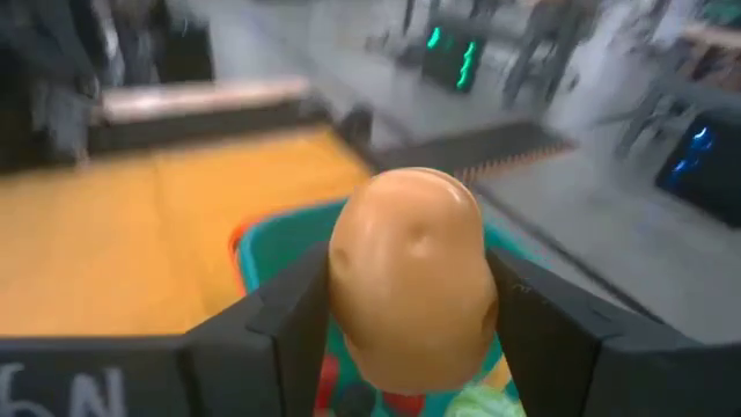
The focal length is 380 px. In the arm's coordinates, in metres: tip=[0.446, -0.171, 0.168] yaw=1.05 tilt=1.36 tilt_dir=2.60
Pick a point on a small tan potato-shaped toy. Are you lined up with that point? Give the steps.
Small tan potato-shaped toy: pixel (405, 276)
Going straight down, the gripper lands at: (405, 270)
Error right in the picture ≈ -0.003 m
Error up in the picture ≈ -0.017 m
Picture right, in the arm's axes = (cos(yaw), sin(yaw)) = (cos(1.05), sin(1.05)) = (0.498, 0.867)
Picture up, in the arm's axes = (-sin(yaw), cos(yaw)) = (-0.867, 0.498)
Move = error right × picture right + error up × picture up = -0.003 × (0.498, 0.867) + (-0.017) × (-0.867, 0.498) = (0.013, -0.011) m
New position = tip + move = (0.446, -0.171) + (0.013, -0.011) = (0.459, -0.182) m
Distance to move = √(0.013² + (-0.011)²) = 0.017 m
Lined up (within 0.02 m)? 0.017 < 0.02, so yes
